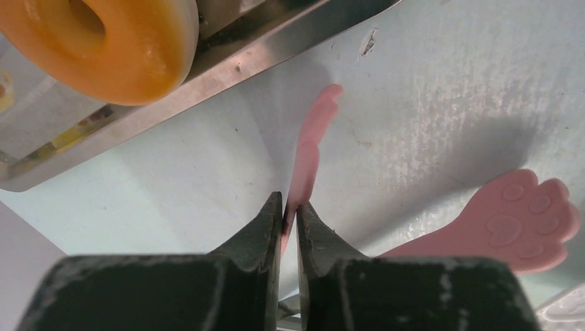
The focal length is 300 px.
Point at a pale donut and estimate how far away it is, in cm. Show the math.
Pixel: (112, 46)
Opposite edges: (22, 52), (194, 52)
Size in pixels = 194 - 22 = 172 px
Physical size ~ 6.0 cm
Distance = focal length * physical size / size in pixels = 300 * 6.0 / 172 = 10.5 cm
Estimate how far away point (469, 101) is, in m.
0.11
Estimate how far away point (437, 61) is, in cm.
10.4
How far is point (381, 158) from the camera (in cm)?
13.8
